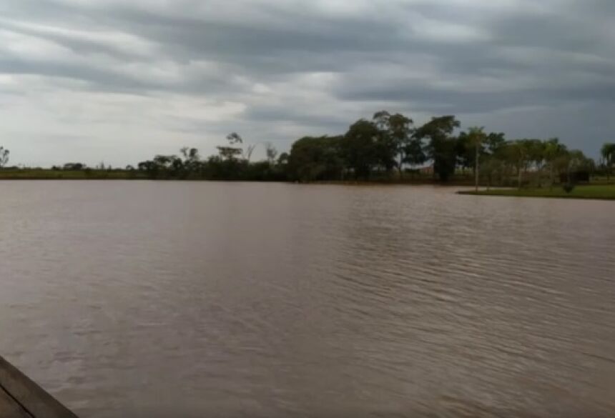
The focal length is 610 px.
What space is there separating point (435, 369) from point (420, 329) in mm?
1458

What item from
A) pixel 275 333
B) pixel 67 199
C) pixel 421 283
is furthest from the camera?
pixel 67 199

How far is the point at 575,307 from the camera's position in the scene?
29.2ft

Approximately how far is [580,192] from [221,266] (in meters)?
46.4

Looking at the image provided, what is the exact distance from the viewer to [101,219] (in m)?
24.4

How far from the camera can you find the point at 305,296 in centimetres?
938

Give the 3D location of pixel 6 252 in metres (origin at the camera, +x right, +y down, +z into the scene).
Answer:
(-7.04, 1.02, 14.23)

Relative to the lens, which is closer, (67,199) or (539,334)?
(539,334)

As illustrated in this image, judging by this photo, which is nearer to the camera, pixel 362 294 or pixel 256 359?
pixel 256 359

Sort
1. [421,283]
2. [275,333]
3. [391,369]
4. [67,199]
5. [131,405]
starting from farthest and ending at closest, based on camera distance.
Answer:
1. [67,199]
2. [421,283]
3. [275,333]
4. [391,369]
5. [131,405]

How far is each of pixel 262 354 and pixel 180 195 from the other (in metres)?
45.0

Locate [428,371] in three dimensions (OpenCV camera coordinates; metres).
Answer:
(1.19, 1.61, 5.99)

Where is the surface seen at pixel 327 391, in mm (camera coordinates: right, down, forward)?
(183, 1639, 5465)

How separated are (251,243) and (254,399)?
36.7ft

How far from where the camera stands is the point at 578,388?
5.64 m

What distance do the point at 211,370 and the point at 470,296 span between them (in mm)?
5131

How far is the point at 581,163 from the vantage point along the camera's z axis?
242 ft

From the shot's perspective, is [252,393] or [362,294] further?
[362,294]

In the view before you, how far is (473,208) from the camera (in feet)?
116

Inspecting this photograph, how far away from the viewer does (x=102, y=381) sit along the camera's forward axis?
5.56 meters

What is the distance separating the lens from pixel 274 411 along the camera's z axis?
5.02 meters

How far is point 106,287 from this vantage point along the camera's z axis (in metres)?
9.91

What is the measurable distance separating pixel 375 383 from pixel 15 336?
4190 mm
